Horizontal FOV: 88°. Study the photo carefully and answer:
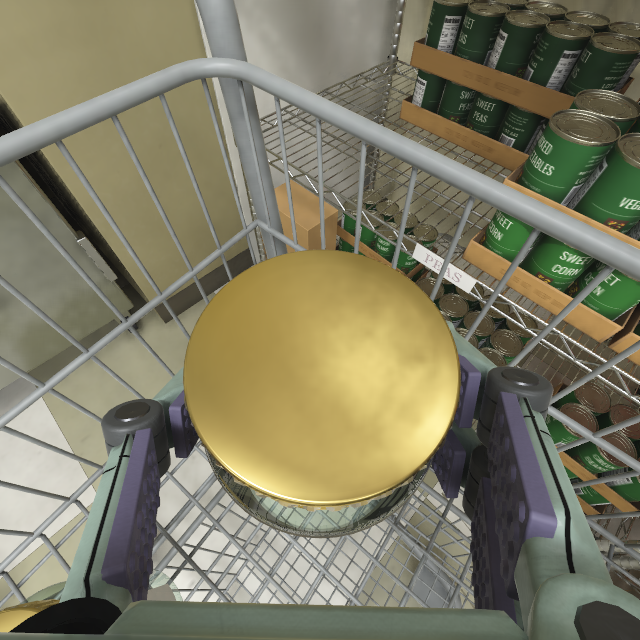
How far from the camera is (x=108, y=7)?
61.6cm

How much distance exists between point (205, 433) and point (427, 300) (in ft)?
0.210

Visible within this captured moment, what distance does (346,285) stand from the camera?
0.301ft

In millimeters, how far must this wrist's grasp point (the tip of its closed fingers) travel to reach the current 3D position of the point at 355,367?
51

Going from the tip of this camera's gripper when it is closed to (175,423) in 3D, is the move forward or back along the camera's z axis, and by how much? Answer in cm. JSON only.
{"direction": "back", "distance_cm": 3.3}

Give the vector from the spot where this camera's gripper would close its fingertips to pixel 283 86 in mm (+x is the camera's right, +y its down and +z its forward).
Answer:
(-21, -157, 60)

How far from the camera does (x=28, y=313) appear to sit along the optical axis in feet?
2.757

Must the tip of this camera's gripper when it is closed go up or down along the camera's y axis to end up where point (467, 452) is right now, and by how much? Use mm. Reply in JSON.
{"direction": "down", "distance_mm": 18}

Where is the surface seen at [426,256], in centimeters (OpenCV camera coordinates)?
(18.9, -11.3, 58.7)

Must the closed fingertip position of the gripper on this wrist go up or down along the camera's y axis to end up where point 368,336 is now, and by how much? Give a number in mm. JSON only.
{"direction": "up", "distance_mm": 20}

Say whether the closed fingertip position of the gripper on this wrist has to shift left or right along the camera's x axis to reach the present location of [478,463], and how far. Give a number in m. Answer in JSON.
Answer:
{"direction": "right", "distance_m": 0.044}

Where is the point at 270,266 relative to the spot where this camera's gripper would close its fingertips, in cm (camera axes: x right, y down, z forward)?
(-1.5, -3.9, -3.3)

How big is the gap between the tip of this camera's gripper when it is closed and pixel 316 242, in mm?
862

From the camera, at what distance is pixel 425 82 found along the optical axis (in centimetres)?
73.7

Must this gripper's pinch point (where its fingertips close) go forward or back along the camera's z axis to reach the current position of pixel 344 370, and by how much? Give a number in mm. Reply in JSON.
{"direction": "back", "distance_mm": 50}

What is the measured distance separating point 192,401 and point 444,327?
0.064 metres

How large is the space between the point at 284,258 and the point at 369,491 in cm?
6.4

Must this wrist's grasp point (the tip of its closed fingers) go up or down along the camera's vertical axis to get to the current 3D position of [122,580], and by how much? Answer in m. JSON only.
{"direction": "down", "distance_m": 0.018}

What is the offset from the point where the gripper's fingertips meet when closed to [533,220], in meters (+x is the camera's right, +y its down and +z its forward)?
(0.094, -0.068, 0.018)

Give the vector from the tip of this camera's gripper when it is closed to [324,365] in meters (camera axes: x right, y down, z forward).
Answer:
(0.001, -0.013, -0.049)
